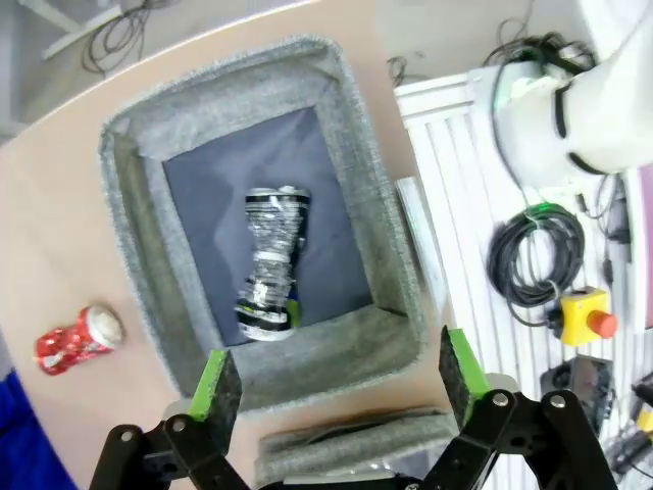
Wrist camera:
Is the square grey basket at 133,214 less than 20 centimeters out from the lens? No
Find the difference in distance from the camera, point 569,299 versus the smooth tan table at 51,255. 9.9 centimeters
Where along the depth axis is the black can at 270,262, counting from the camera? 31.4 centimeters
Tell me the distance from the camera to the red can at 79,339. 33.4 centimeters
